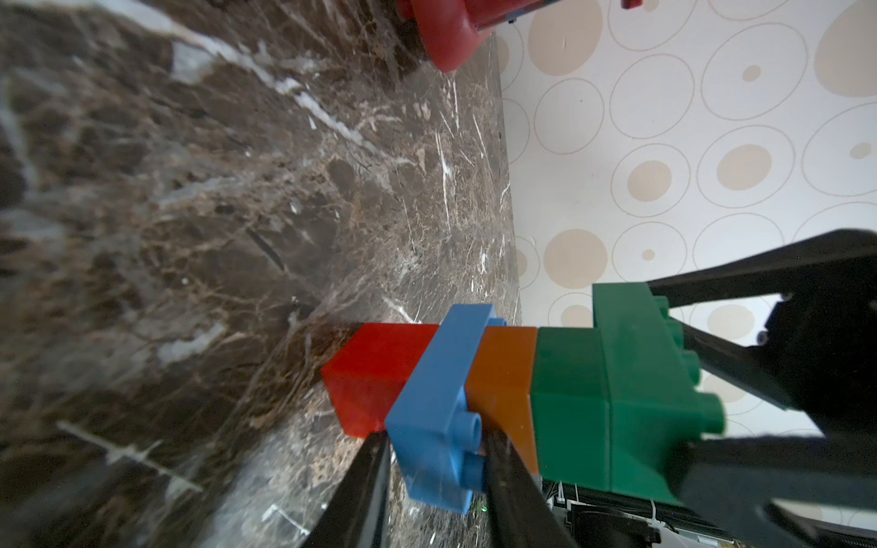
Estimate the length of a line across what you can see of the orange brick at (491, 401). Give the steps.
Actual size: about 1.8 cm
Edges: (468, 401), (530, 401)
Size in the image = 530 - 468 = 62 px
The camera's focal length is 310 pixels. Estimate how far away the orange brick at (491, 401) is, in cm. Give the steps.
Distance from the camera = focal length * actual size / size in the image = 310 * 1.8 / 62 = 9.0 cm
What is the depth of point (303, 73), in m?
0.116
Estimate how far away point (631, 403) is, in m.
0.076
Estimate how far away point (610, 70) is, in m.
0.465
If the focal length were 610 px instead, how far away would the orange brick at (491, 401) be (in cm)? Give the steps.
Distance from the camera = focal length * actual size / size in the image = 610 * 1.8 / 62 = 17.7 cm
